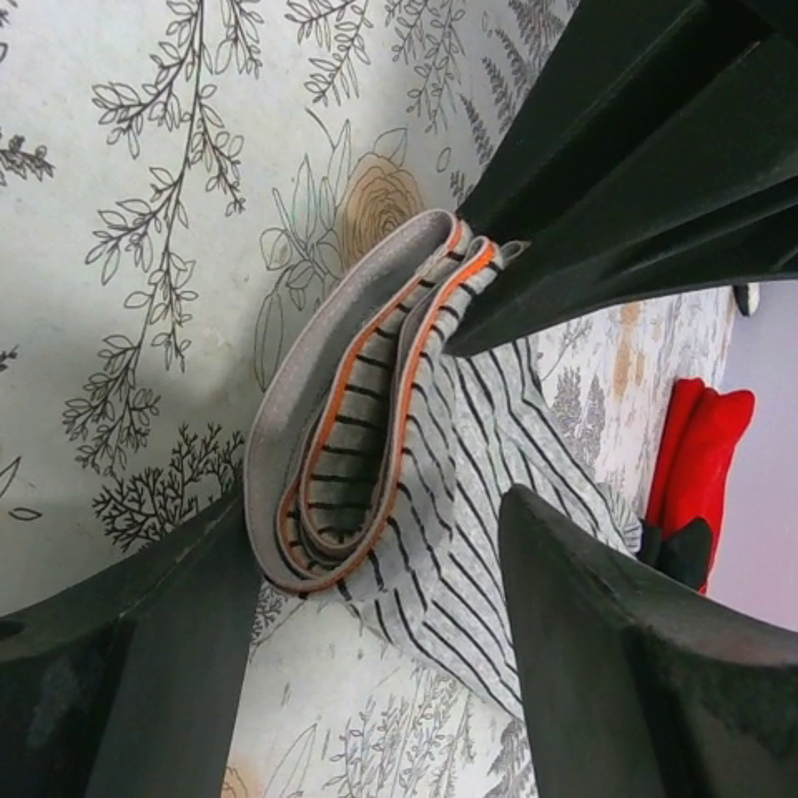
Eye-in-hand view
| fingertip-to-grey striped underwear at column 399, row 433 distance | 2.6 centimeters |
